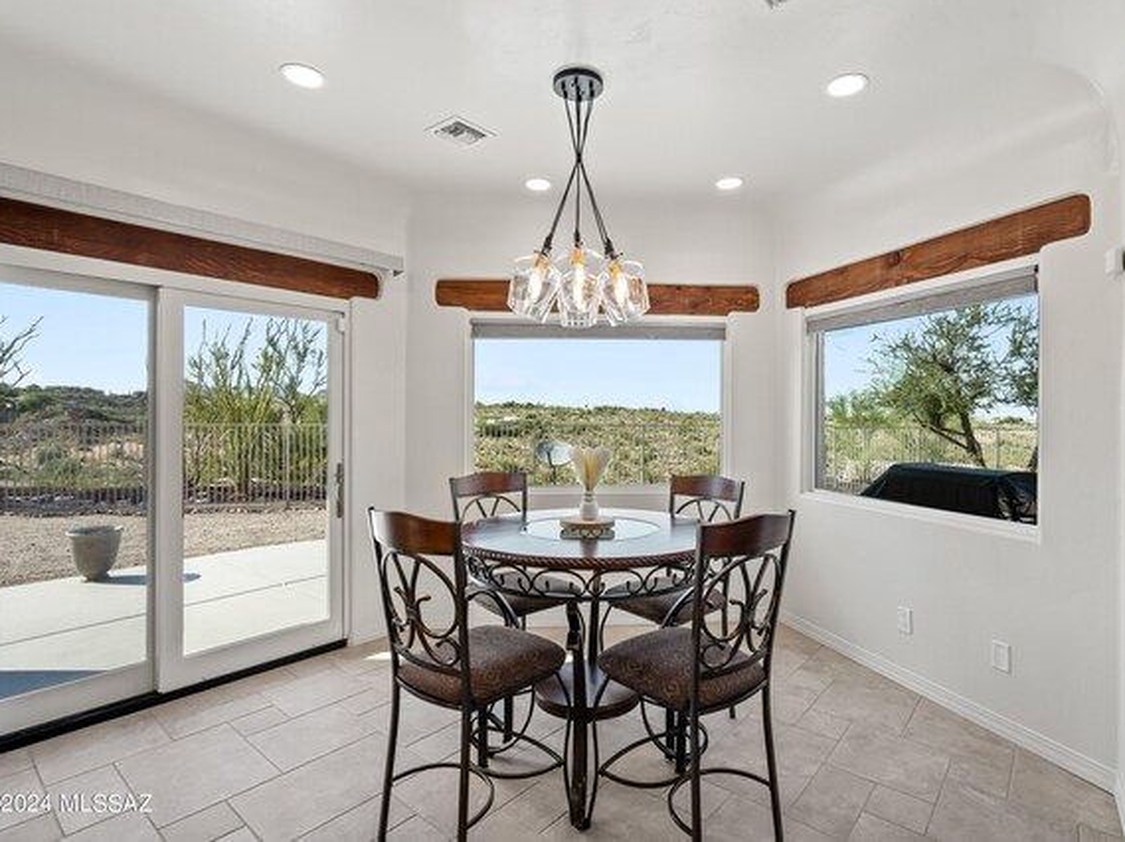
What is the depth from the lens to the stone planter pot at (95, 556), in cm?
264.6
